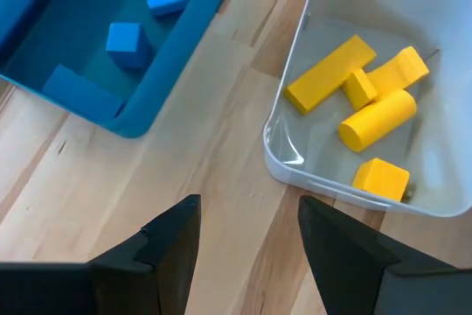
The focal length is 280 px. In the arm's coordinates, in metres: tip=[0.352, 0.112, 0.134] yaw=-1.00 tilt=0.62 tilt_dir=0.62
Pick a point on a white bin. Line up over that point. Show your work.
White bin: at (451, 27)
Spot straight below the gripper: (248, 225)
Gap right in the image ~ 0.182 m
Gap up in the image ~ 0.166 m
Image right, in the arm's axes = (cos(yaw), sin(yaw)) = (cos(-1.00), sin(-1.00)) = (0.540, -0.841)
Image up, in the arm's axes = (-sin(yaw), cos(yaw)) = (0.841, 0.540)
Move = gap right * image right + gap up * image up = 0.182 * (0.540, -0.841) + 0.166 * (0.841, 0.540) = (0.238, -0.063) m
New position = tip + move = (0.352, 0.112) + (0.238, -0.063) = (0.590, 0.049) m
Distance to move = sqrt(0.238**2 + (-0.063)**2) = 0.246 m
Lined up already (within 0.02 m)? 0.246 >= 0.02, so no
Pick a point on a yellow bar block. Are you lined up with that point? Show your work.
Yellow bar block: at (378, 119)
Spot straight below the gripper: (248, 225)
Gap right in the image ~ 0.111 m
Gap up in the image ~ 0.086 m
Image right, in the arm's axes = (cos(yaw), sin(yaw)) = (cos(-1.00), sin(-1.00)) = (0.540, -0.841)
Image up, in the arm's axes = (-sin(yaw), cos(yaw)) = (0.841, 0.540)
Move = gap right * image right + gap up * image up = 0.111 * (0.540, -0.841) + 0.086 * (0.841, 0.540) = (0.132, -0.047) m
New position = tip + move = (0.352, 0.112) + (0.132, -0.047) = (0.484, 0.065) m
Distance to move = sqrt(0.132**2 + (-0.047)**2) = 0.140 m
Lined up (within 0.02 m)? 0.140 >= 0.02, so no
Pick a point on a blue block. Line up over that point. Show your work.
Blue block: at (128, 46)
Spot straight below the gripper: (248, 225)
Gap right in the image ~ -0.106 m
Gap up in the image ~ 0.159 m
Image right, in the arm's axes = (cos(yaw), sin(yaw)) = (cos(-1.00), sin(-1.00)) = (0.540, -0.841)
Image up, in the arm's axes = (-sin(yaw), cos(yaw)) = (0.841, 0.540)
Move = gap right * image right + gap up * image up = -0.106 * (0.540, -0.841) + 0.159 * (0.841, 0.540) = (0.076, 0.175) m
New position = tip + move = (0.352, 0.112) + (0.076, 0.175) = (0.428, 0.287) m
Distance to move = sqrt(0.076**2 + 0.175**2) = 0.191 m
Lined up already (within 0.02 m)? 0.191 >= 0.02, so no
